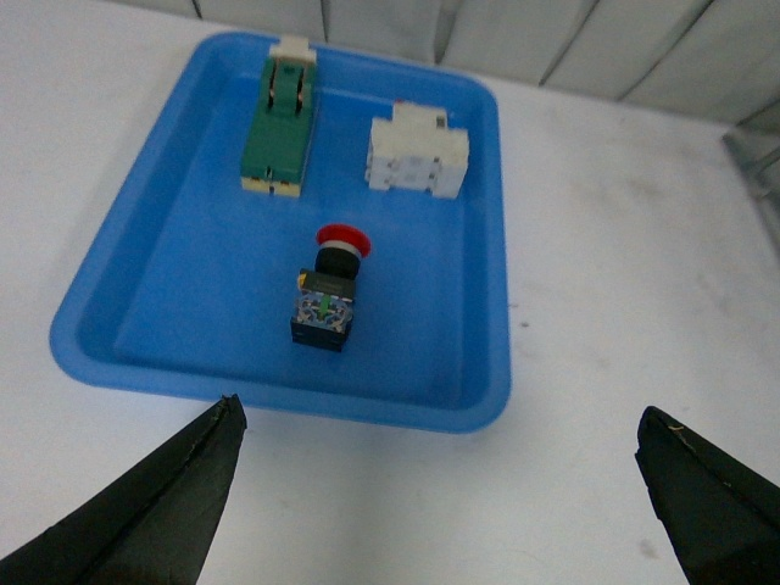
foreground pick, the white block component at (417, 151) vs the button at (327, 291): button
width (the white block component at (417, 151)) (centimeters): 8
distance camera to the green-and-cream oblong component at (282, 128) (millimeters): 372
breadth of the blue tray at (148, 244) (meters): 0.26
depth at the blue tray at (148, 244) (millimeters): 323
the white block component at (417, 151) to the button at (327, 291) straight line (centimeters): 14
